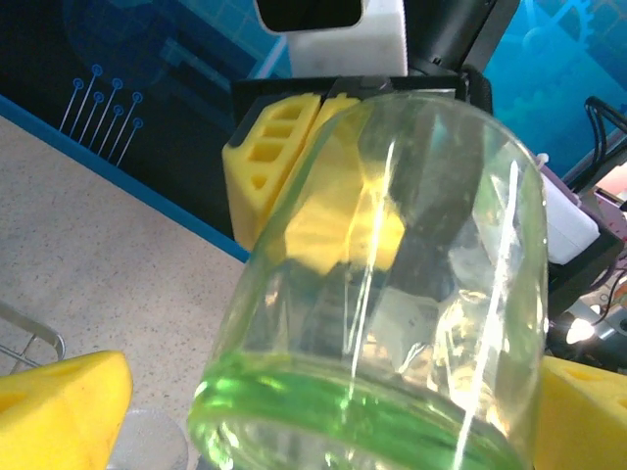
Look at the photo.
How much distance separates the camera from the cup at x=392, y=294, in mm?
71 mm.
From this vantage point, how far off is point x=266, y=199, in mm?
103 mm.
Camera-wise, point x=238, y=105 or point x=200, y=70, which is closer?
Point x=238, y=105.
